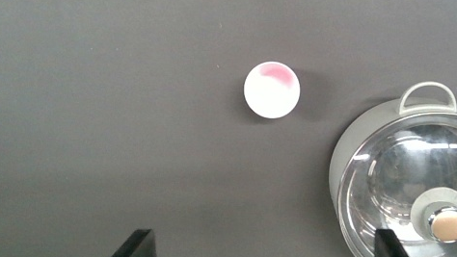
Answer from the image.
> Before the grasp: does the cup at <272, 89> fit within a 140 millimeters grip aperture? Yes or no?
Yes.
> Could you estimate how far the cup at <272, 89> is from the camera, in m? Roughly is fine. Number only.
0.55
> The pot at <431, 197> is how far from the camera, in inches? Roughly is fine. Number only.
17
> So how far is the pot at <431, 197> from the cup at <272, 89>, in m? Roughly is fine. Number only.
0.26
